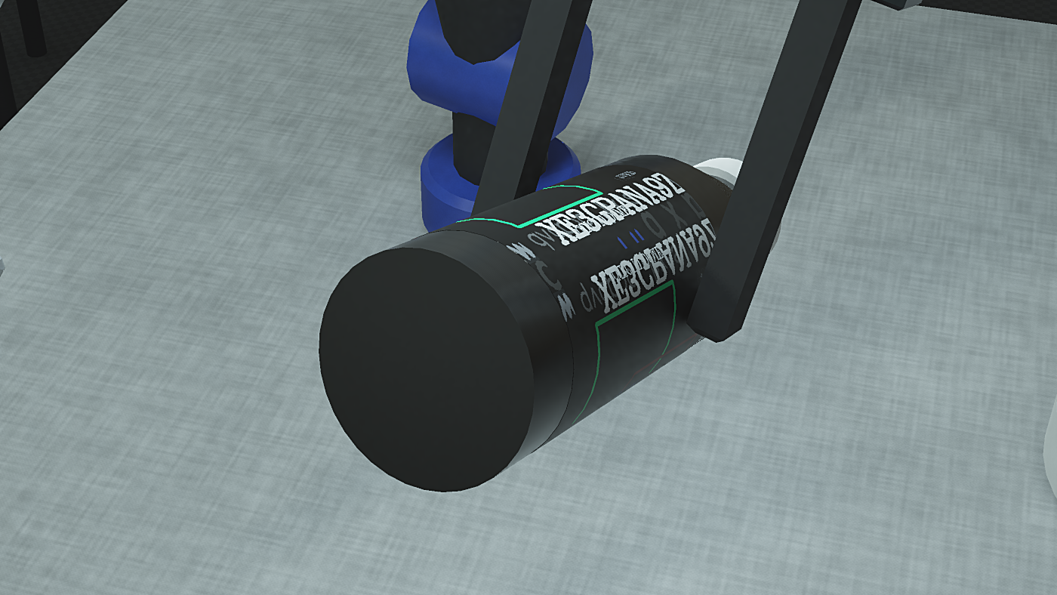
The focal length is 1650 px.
> As seen in the photo, which lies farther from the camera: pixel (494, 197) or the bottle near (519, 318)?
pixel (494, 197)
> How much further away from here is pixel (468, 183) than pixel (405, 593) (inches)? No need to be exact.
6 in
> Does the gap between the lens and pixel (503, 82) exceed 20 in?
yes
> how far away is pixel (21, 585) from the camera in this shot
[inches] No need to be exact.
26 in
> How far would I have to move to get from the bottle near (519, 318) to pixel (405, 593) in a straight line (inches)? No need to be exact.
15 in
